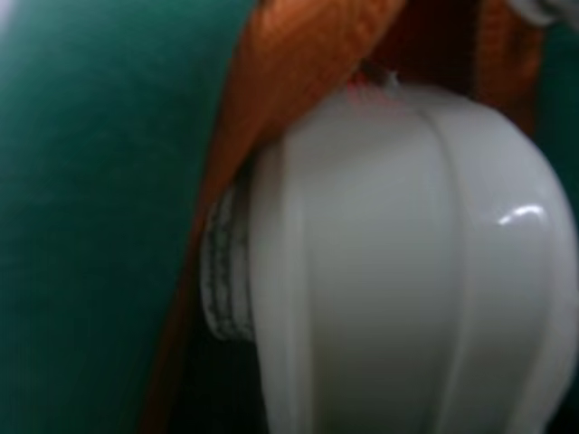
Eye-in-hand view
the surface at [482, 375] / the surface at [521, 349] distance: 0.8cm
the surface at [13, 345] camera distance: 3.9cm
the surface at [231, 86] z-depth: 5.7cm
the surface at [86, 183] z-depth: 4.7cm
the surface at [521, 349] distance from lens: 6.2cm
